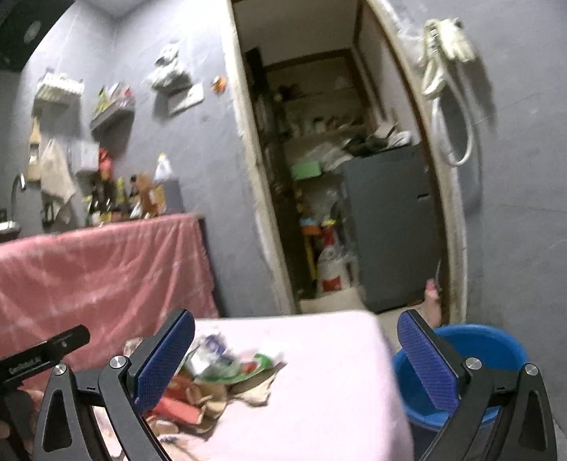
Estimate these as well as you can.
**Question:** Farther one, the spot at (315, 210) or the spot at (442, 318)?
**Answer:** Between the spot at (315, 210) and the spot at (442, 318), the more distant from the lens is the spot at (315, 210).

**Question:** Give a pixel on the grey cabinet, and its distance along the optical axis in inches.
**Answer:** (390, 221), 45.3 inches

